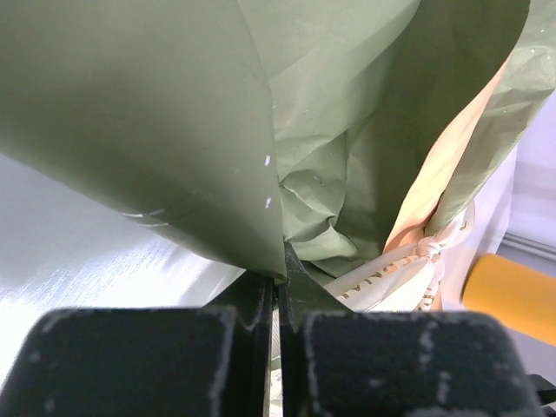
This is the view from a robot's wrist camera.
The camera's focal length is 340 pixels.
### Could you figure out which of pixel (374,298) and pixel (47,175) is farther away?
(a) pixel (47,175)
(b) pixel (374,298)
(b)

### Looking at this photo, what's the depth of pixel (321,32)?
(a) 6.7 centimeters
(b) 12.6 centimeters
(b)

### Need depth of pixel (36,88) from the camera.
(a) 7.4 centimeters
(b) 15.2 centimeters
(a)

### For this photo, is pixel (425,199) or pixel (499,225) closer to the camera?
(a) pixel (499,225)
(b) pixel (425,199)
(b)

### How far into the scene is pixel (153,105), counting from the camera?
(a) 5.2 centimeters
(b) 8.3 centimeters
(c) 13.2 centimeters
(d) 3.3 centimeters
(b)

